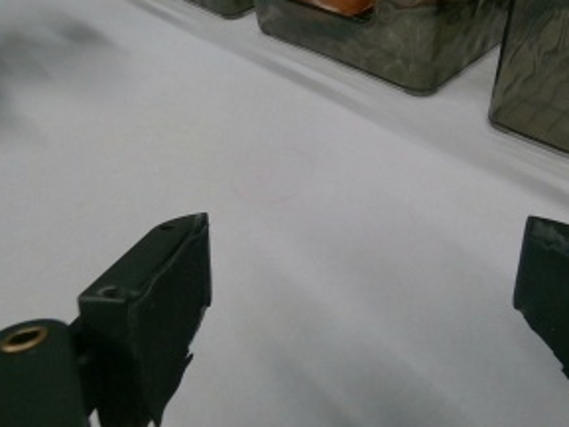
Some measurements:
**Question:** Has pixel (223, 280) got more than 26 centimetres of space between it and the camera? Write 1 for yes and 0 for no.
**Answer:** 0

**Question:** Tell me how far it is between pixel (24, 180) and pixel (14, 95). Use cm. No need to be exact. Just the number.
**Answer:** 10

**Question:** Give me the range from the camera to pixel (14, 95). Use cm. No need to be exact. Just the number.
**Answer:** 30

**Question:** Give the depth of pixel (126, 227) relative to the camera. Use cm. No need to be exact. Just the number.
**Answer:** 19

**Question:** For my depth test, please say which of pixel (24, 180) and pixel (176, 288) is the farther object.
**Answer:** pixel (24, 180)

**Question:** Using depth, how far is pixel (126, 227) from pixel (117, 79) (cm)? No need to be exact. Just the number.
**Answer:** 14

**Question:** What's the depth to pixel (375, 319) (cm)? No need to be exact. Just the number.
**Answer:** 14

